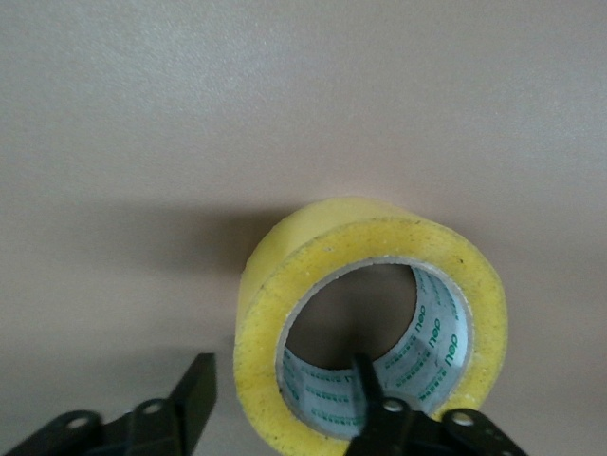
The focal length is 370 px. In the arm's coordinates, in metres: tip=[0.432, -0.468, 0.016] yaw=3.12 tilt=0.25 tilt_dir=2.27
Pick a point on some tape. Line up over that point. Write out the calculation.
Tape: at (443, 366)
Where the gripper would land: (283, 371)
Gap right in the image ≈ 0.066 m
Gap up in the image ≈ 0.005 m
Image right, in the arm's axes = (cos(yaw), sin(yaw)) = (cos(3.12), sin(3.12)) = (-1.000, 0.022)
Image up, in the arm's axes = (-sin(yaw), cos(yaw)) = (-0.022, -1.000)
Move = gap right × image right + gap up × image up = 0.066 × (-1.000, 0.022) + 0.005 × (-0.022, -1.000) = (-0.066, -0.004) m
New position = tip + move = (0.432, -0.468) + (-0.066, -0.004) = (0.366, -0.472) m
Length of the move = √((-0.066)² + (-0.004)²) = 0.066 m
Lined up already (within 0.02 m)? 0.066 ≥ 0.02, so no
